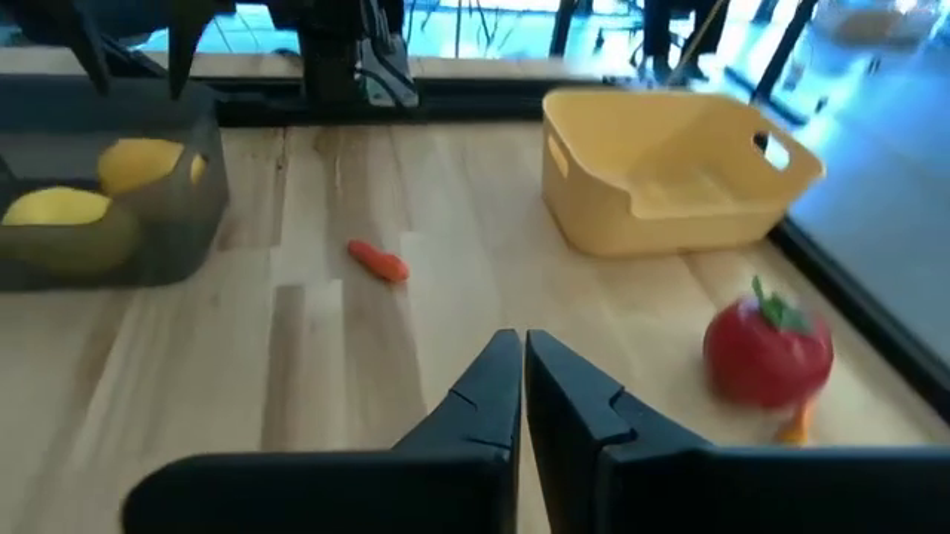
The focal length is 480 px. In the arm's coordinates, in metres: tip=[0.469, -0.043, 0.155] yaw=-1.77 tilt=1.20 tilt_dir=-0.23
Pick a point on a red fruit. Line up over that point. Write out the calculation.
Red fruit: at (766, 343)
Going straight down, the gripper lands: below the image
Offset right in the image: about 0.154 m
Offset up in the image: about 0.098 m
Image right, in the arm's axes = (cos(yaw), sin(yaw)) = (cos(-1.77), sin(-1.77)) = (-0.198, -0.980)
Image up, in the arm's axes = (-sin(yaw), cos(yaw)) = (0.980, -0.198)
Move = offset right * image right + offset up * image up = 0.154 * (-0.198, -0.980) + 0.098 * (0.980, -0.198) = (0.066, -0.170) m
Target = tip + move = (0.469, -0.043) + (0.066, -0.170) = (0.535, -0.213) m
Distance to move = sqrt(0.066^2 + (-0.170)^2) = 0.182 m
Lined up before the move (within 0.02 m)? 0.182 >= 0.02, so no
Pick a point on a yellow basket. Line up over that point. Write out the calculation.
Yellow basket: at (664, 184)
Going straight down, the gripper lands: below the image
Offset right in the image: about 0.176 m
Offset up in the image: about 0.331 m
Image right, in the arm's axes = (cos(yaw), sin(yaw)) = (cos(-1.77), sin(-1.77)) = (-0.198, -0.980)
Image up, in the arm's axes = (-sin(yaw), cos(yaw)) = (0.980, -0.198)
Move = offset right * image right + offset up * image up = 0.176 * (-0.198, -0.980) + 0.331 * (0.980, -0.198) = (0.290, -0.238) m
Target = tip + move = (0.469, -0.043) + (0.290, -0.238) = (0.759, -0.281) m
Distance to move = sqrt(0.290^2 + (-0.238)^2) = 0.375 m
Lined up before the move (within 0.02 m)? 0.375 >= 0.02, so no
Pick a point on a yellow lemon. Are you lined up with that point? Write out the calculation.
Yellow lemon: at (137, 162)
Going straight down, the gripper lands: below the image
Offset right in the image: about -0.236 m
Offset up in the image: about 0.215 m
Image right, in the arm's axes = (cos(yaw), sin(yaw)) = (cos(-1.77), sin(-1.77)) = (-0.198, -0.980)
Image up, in the arm's axes = (-sin(yaw), cos(yaw)) = (0.980, -0.198)
Move = offset right * image right + offset up * image up = -0.236 * (-0.198, -0.980) + 0.215 * (0.980, -0.198) = (0.257, 0.189) m
Target = tip + move = (0.469, -0.043) + (0.257, 0.189) = (0.726, 0.146) m
Distance to move = sqrt(0.257^2 + 0.189^2) = 0.319 m
Lined up (within 0.02 m)? 0.319 >= 0.02, so no
